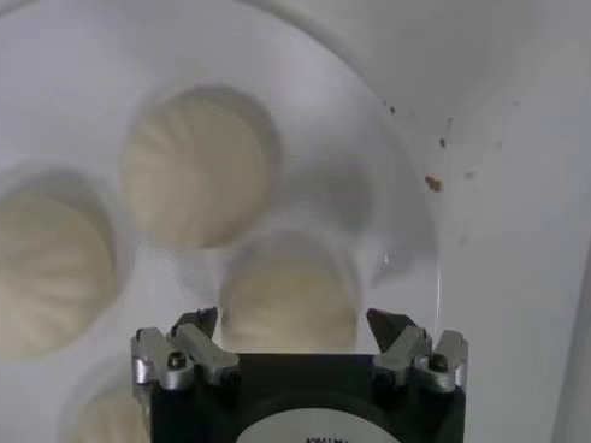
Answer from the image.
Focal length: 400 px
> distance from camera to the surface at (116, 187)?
21.3 centimeters
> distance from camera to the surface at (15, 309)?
17.7 centimeters
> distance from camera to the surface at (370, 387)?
14.6 centimeters
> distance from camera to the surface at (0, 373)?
19.6 centimeters
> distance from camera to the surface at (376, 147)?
24.4 centimeters
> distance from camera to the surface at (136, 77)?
20.8 centimeters
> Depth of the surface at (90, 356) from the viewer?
21.2 centimeters
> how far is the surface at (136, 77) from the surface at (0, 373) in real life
17.2 centimeters
